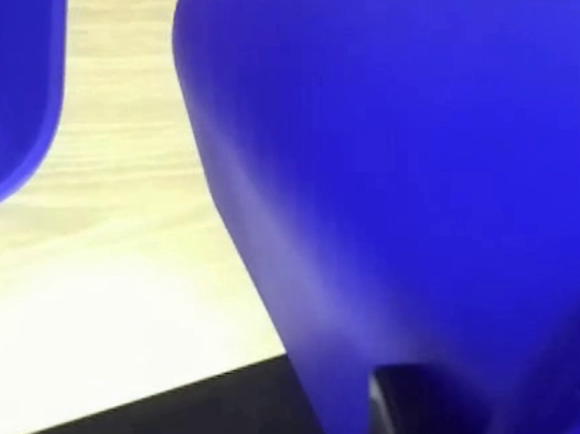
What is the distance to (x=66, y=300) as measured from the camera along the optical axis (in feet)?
2.555

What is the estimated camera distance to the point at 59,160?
76.1cm

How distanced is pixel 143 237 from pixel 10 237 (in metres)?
0.119

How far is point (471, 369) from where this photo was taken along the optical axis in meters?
0.137

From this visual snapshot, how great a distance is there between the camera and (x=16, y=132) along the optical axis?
43.7cm

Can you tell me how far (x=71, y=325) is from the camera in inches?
30.84

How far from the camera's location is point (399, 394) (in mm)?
150

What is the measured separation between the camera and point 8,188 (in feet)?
1.382

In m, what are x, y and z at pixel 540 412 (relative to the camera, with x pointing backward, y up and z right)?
(-0.125, -0.025, 0.032)

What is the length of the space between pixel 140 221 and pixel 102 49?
0.141m

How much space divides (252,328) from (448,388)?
0.776 metres

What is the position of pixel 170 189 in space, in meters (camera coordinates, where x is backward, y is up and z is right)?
(-0.831, 0.022, -0.101)

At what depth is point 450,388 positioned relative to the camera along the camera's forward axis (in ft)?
0.459

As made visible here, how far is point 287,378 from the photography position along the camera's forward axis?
189.0 cm

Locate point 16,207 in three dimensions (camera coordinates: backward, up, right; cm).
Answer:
(-74.2, 0.7, -20.7)
